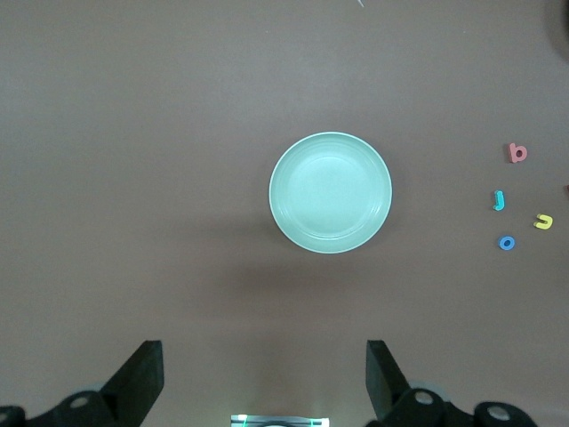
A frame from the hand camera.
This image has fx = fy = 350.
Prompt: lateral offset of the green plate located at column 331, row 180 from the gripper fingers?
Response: right: 8.2 cm

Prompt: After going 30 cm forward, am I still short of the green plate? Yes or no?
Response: yes

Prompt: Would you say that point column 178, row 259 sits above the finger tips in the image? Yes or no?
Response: yes

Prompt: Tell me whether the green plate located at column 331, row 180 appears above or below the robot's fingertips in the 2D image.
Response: above

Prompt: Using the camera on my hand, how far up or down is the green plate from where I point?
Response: up: 8.8 cm

